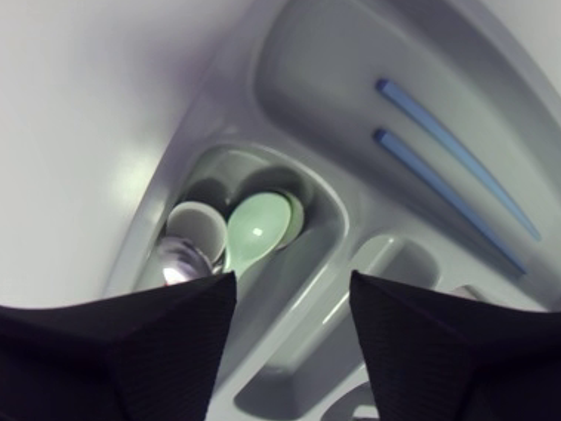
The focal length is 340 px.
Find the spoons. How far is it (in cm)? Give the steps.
Position in the image: (237, 231)
Edges: (233, 210), (273, 250)
Span in the image = √((273 - 233)² + (250 - 210)²) = 57 px
Real span ≈ 2.4 cm
Distance from the camera = focal length · real span / span in the image = 340 · 2.4 / 57 = 14.3 cm
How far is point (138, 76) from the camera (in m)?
0.12
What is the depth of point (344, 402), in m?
0.18
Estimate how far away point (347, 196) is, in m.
0.11
